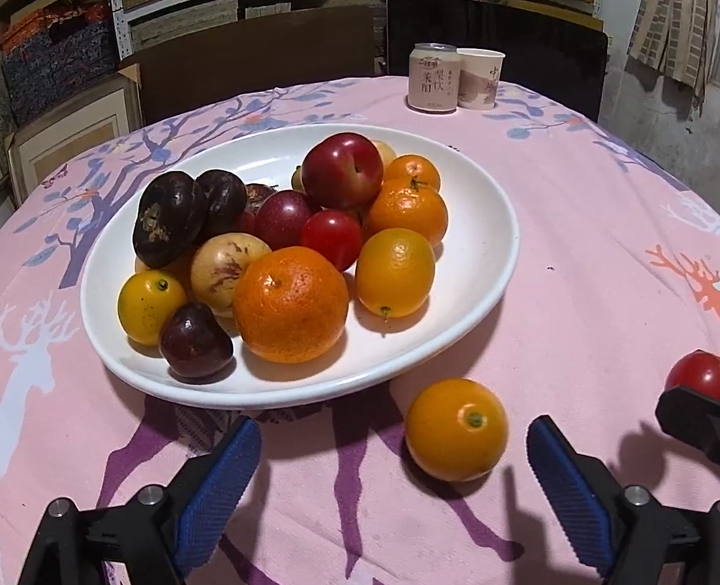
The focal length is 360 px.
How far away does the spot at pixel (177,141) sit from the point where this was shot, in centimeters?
41.0 centimeters.
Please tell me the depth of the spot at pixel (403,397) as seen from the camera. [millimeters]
It's roughly 149 millimeters from the lens.
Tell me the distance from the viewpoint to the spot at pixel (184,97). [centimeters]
It's 103.3 centimeters away.
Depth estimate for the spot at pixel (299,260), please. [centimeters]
Close to 14.0 centimeters.
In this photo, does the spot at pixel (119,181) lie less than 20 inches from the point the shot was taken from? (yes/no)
Yes.
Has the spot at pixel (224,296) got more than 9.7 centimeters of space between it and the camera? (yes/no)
Yes.
